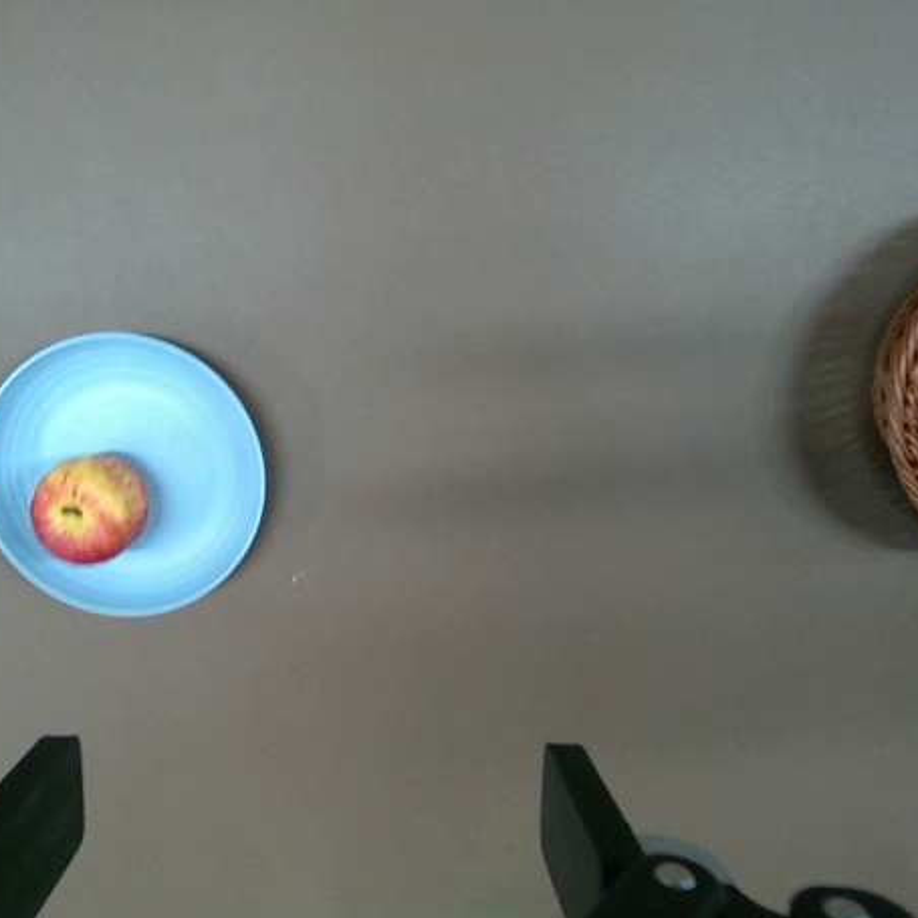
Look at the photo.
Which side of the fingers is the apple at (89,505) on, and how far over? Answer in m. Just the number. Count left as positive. +0.165
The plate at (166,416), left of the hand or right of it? left
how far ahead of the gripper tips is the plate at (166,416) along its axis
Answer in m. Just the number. 0.393
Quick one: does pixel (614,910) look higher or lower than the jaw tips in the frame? lower
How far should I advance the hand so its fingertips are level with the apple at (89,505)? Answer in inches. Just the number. 13.3
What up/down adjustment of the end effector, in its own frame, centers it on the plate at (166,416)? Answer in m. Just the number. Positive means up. +0.082
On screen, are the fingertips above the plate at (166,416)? no
